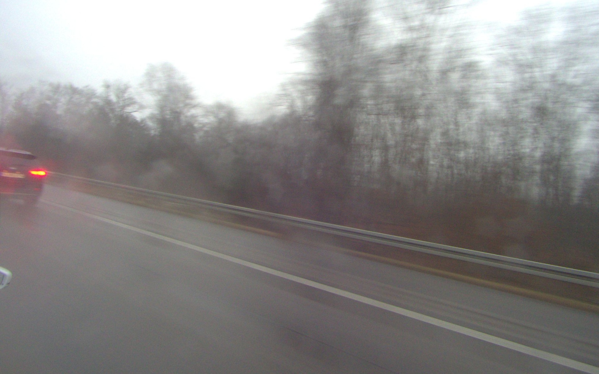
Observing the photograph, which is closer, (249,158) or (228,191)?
(249,158)

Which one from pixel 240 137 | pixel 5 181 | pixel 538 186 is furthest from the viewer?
pixel 538 186

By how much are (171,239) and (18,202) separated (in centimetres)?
429

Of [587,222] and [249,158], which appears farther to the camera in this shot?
[249,158]

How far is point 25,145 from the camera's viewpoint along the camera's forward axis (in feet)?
26.8

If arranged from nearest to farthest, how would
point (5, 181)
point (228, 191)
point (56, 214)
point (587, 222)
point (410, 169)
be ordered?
point (5, 181), point (56, 214), point (587, 222), point (410, 169), point (228, 191)

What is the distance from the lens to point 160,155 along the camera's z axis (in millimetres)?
48699

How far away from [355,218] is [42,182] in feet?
61.2

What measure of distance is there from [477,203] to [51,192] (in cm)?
2017

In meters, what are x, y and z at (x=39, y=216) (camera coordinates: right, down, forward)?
(-7.23, 0.57, 8.50)

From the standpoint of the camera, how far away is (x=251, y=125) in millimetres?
25210

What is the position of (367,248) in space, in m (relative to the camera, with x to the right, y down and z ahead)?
(4.82, 3.71, 22.26)

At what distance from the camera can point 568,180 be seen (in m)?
19.7

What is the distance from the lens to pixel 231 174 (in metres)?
28.2

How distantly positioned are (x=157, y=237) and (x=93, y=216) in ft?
10.7

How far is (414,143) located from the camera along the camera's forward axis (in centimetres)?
2647

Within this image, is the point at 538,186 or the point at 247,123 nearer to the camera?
the point at 247,123

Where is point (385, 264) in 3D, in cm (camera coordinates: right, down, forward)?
(235, 184, 855)

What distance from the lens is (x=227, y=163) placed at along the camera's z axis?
28381mm

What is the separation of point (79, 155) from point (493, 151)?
97.2 feet

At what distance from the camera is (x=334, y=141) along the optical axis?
25.0 m

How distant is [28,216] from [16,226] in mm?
373

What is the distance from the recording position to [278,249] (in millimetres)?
8381
